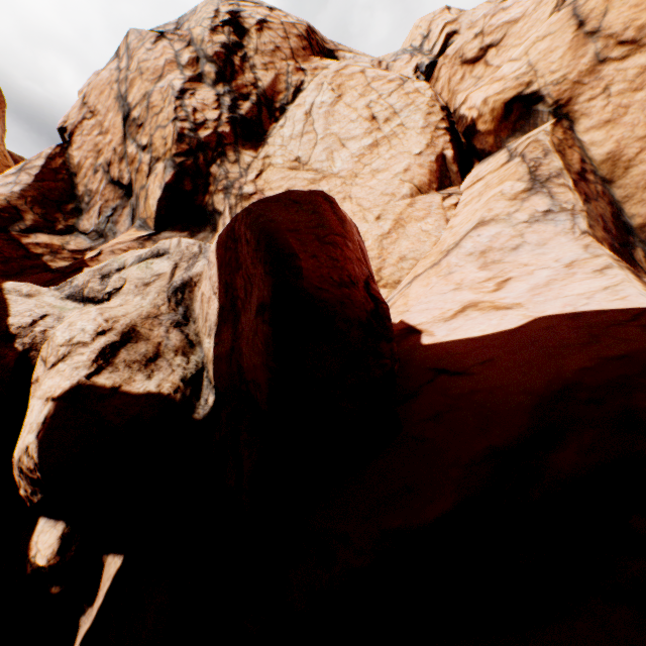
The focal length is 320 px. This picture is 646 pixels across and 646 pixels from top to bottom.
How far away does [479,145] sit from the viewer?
14883mm

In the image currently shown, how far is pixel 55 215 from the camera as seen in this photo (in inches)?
746

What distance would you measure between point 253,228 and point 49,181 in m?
23.2

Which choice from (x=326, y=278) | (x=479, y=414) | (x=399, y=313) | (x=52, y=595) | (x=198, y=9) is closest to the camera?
(x=326, y=278)

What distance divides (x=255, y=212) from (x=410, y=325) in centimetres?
403

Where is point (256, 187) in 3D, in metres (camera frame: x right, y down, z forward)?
(-3.23, -6.63, 15.78)

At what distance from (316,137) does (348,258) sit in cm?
1615

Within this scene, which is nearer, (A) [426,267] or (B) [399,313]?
(B) [399,313]

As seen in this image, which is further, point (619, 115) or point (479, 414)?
point (619, 115)

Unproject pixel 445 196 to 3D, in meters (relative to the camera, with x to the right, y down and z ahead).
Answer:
(5.00, -5.16, 13.16)

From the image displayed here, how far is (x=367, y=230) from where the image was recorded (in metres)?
12.4

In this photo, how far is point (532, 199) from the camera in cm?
959

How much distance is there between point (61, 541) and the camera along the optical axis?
5156 millimetres

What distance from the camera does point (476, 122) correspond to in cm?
1465

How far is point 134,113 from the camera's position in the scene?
18.3 metres

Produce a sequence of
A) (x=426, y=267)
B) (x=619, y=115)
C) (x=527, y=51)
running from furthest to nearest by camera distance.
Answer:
1. (x=527, y=51)
2. (x=619, y=115)
3. (x=426, y=267)

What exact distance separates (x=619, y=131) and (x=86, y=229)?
25.7 metres

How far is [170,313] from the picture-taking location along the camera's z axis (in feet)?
20.8

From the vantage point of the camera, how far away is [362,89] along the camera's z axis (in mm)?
18031

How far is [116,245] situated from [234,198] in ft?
18.6

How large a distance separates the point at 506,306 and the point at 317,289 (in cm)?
410

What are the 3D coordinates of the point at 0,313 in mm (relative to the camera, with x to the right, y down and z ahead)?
(-8167, -243, 8180)
